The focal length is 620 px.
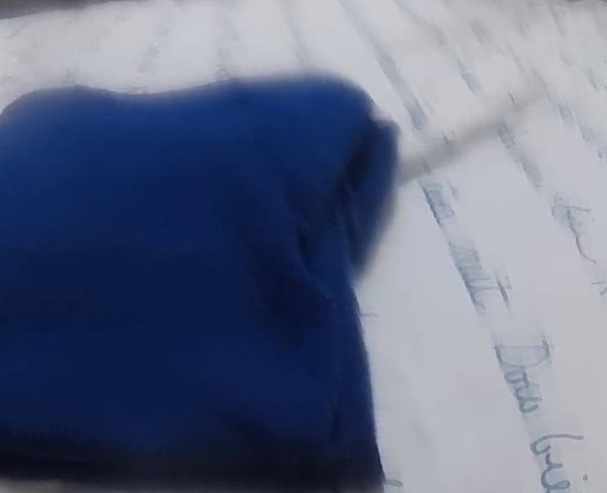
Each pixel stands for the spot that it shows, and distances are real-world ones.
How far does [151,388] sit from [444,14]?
61.1 centimetres

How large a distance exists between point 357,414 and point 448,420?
4.3cm

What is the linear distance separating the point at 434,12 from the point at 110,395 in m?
0.624

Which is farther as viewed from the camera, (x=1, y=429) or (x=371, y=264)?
(x=371, y=264)

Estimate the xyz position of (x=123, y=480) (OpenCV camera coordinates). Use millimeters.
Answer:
(-52, 67, 167)

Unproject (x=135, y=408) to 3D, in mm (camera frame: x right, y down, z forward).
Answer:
(-49, 46, 172)

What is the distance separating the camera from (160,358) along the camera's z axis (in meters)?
0.184

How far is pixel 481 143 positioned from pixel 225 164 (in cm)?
19.0

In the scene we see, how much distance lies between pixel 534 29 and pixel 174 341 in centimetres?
61.9

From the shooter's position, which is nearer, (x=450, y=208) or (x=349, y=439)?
(x=349, y=439)

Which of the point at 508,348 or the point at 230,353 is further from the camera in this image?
the point at 508,348

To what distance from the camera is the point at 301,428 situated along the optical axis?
163mm

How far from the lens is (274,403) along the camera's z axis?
6.65 inches

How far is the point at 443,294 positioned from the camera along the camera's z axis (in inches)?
9.82

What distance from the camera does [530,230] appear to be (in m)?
0.292

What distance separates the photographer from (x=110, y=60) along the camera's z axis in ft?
1.720

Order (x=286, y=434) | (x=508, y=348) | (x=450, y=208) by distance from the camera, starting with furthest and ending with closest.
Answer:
(x=450, y=208)
(x=508, y=348)
(x=286, y=434)

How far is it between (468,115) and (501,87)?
0.078 meters

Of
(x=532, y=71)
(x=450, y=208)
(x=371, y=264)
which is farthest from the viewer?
(x=532, y=71)

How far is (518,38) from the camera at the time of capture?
0.610 meters

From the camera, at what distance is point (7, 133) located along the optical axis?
0.286m

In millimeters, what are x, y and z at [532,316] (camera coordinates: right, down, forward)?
(91, 25, 238)

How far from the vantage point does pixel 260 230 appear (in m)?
0.216
